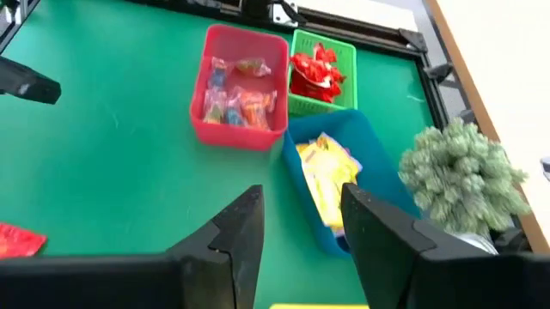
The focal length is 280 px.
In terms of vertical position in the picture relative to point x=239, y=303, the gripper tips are further up.
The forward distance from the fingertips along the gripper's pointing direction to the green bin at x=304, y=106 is 33 cm.
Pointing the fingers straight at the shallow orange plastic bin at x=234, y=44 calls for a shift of 8 cm to the left and 6 cm up.
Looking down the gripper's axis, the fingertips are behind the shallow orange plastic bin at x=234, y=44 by 39 cm.
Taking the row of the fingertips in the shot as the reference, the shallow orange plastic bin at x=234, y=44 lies above it.
